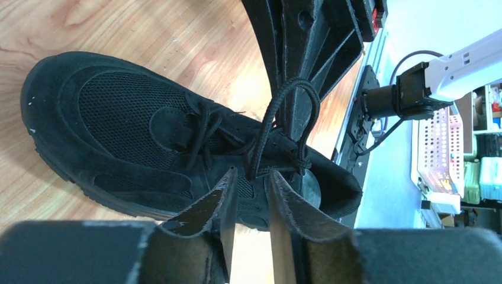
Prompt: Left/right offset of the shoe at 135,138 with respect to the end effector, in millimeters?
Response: 71 millimeters left

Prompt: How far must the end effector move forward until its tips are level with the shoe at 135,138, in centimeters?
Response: around 1.8 centimeters

